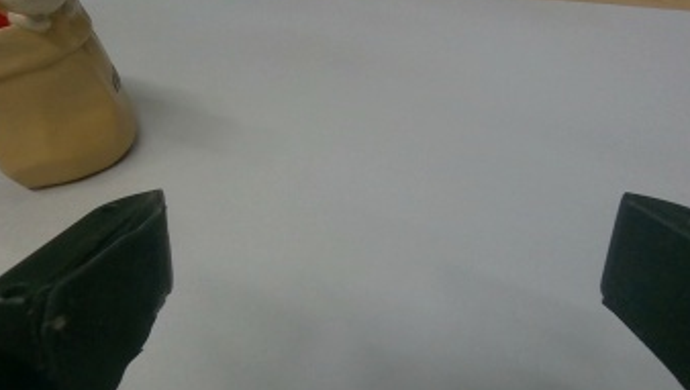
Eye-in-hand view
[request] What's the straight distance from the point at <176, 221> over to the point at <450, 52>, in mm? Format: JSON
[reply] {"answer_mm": 204}
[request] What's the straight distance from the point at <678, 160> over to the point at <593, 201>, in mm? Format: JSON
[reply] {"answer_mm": 53}
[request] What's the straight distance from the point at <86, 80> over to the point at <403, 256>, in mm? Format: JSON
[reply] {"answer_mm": 165}
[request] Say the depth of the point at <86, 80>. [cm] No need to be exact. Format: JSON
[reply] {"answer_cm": 20}
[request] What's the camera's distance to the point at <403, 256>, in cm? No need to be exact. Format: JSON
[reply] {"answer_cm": 18}
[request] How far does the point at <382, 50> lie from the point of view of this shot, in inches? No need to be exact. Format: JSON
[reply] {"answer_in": 12}
